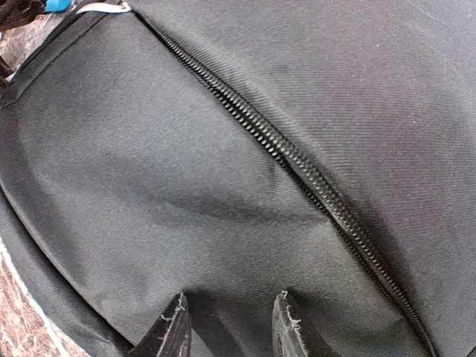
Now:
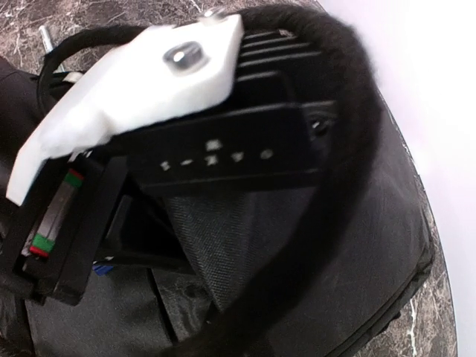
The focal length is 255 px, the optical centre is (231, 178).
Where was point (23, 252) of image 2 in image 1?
moved
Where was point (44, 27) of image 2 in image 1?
out of view
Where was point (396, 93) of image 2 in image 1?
out of view
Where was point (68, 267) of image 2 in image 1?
moved
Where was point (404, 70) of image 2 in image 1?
out of view
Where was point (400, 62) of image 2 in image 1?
out of view
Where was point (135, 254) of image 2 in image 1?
moved
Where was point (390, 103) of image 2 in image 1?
out of view
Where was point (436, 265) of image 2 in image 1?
out of view
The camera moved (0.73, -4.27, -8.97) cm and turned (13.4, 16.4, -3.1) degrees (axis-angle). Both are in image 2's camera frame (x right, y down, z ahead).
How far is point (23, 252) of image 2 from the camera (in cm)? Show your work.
Match in image 1: it moved, so can't triangulate
Depth: about 5.3 cm
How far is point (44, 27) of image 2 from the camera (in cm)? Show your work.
Match in image 1: out of view, so can't triangulate
Depth: about 26.1 cm
